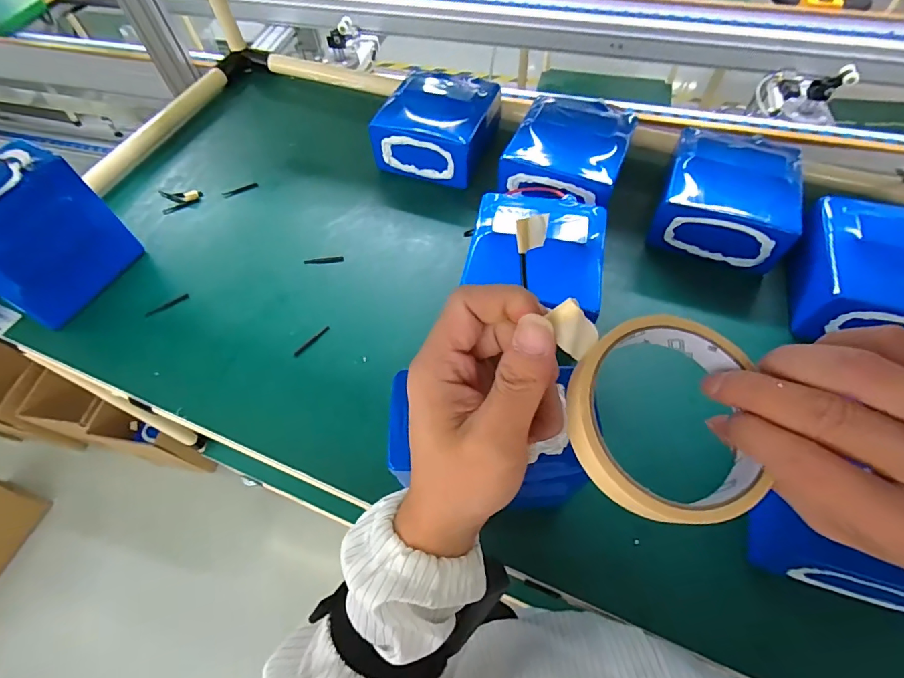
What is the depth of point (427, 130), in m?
0.585
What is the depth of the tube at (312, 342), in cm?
51.4
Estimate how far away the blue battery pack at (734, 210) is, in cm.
54.2
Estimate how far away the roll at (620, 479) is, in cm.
19.7
